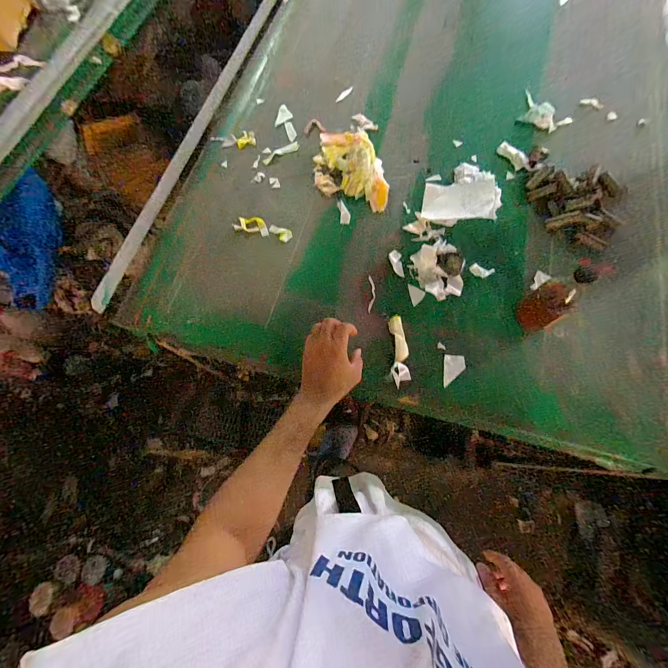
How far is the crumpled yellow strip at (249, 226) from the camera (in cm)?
75.8
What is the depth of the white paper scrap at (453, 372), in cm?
62.9
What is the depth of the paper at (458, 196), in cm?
74.9
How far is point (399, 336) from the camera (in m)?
0.648
